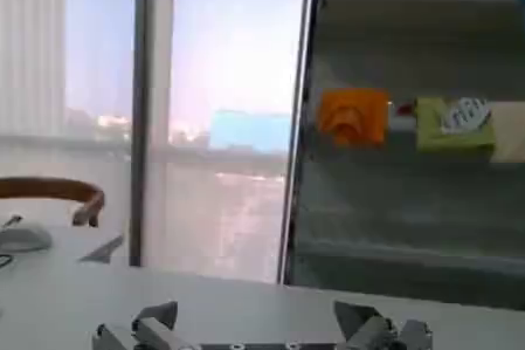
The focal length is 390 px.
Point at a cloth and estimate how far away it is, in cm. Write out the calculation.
Location: (352, 117)
Opposite edges: (318, 117), (387, 117)
Size in the image = 387 - 318 = 69 px
Actual size ~ 18.2 cm
Depth = focal length * actual size / size in the image = 390 * 18.2 / 69 = 102.9 cm
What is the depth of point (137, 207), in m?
1.81
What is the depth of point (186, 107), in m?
1.72
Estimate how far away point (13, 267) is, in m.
0.58
